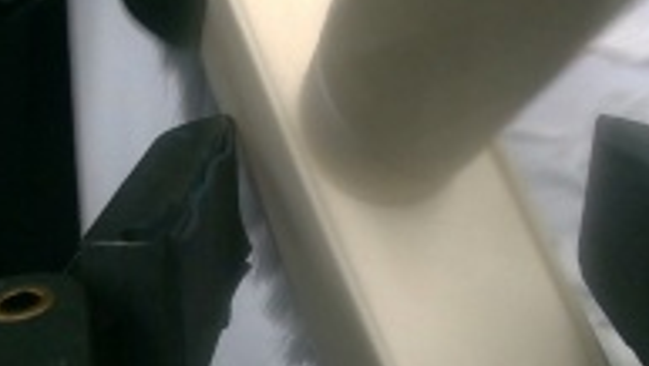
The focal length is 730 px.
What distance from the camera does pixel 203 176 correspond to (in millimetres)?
91

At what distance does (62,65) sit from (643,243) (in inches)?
11.80

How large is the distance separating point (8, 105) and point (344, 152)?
25.5 cm

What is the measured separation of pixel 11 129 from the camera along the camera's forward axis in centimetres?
31.5

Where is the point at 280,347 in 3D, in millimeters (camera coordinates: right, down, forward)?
(-12, 46, 209)

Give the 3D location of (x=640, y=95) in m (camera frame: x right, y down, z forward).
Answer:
(0.116, -0.032, 0.263)

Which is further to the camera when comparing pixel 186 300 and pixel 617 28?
pixel 617 28

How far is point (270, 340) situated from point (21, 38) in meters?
0.217

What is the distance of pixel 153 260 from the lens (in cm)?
7.5

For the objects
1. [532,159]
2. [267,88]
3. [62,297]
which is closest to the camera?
[62,297]

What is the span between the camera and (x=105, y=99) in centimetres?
25.5

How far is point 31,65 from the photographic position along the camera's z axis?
1.100 ft

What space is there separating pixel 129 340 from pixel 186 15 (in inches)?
3.36

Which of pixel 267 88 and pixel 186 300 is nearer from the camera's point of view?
pixel 186 300

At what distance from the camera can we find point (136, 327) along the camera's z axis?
77 millimetres

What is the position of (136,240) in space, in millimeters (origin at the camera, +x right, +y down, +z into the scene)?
(-19, 6, 76)

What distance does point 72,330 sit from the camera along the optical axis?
67 mm

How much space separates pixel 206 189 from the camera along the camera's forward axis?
89mm

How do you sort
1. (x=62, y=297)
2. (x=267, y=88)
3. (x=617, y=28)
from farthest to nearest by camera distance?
(x=617, y=28)
(x=267, y=88)
(x=62, y=297)

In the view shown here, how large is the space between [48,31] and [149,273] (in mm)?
309

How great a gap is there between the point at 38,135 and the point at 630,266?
0.901 ft

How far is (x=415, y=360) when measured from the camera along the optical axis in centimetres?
9.8
